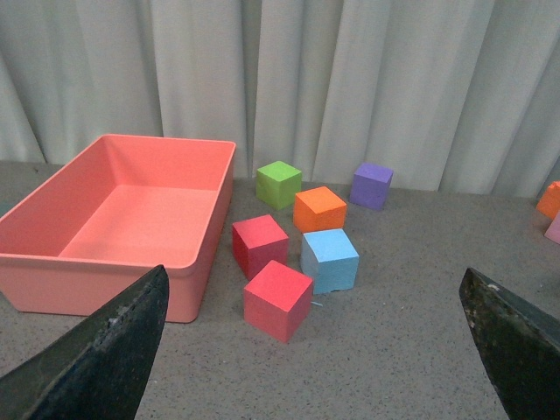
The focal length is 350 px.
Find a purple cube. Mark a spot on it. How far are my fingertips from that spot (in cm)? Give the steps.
Where the fingertips would meet: pixel (314, 278), depth ≈ 10.2 cm
Purple cube: pixel (372, 178), depth ≈ 63.0 cm
Ahead = object depth − fingertip depth = 63.0 − 10.2 = 52.8 cm
Right of the fingertips ≈ 15.7 cm
Down from the fingertips ≈ -8.4 cm
Distance = √(ahead² + right² + down²) = √(52.8² + 15.7² + (-8.4)²) = 55.7 cm
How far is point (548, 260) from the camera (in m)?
0.562
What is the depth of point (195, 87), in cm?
64.0
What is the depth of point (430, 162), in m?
0.700
